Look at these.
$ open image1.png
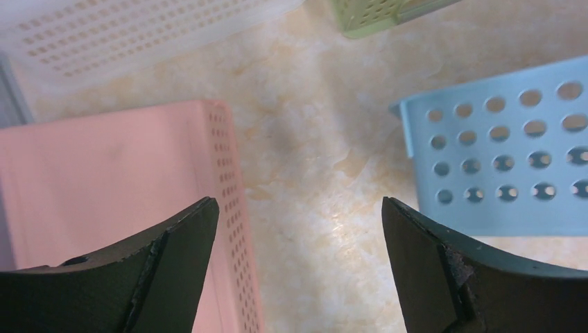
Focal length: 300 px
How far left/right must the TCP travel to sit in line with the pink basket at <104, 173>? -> left by 17.4 cm
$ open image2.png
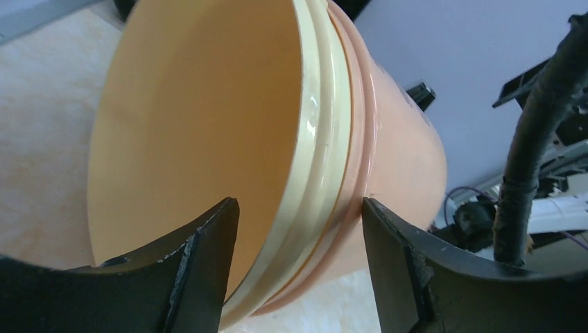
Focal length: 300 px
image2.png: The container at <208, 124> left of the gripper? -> yes
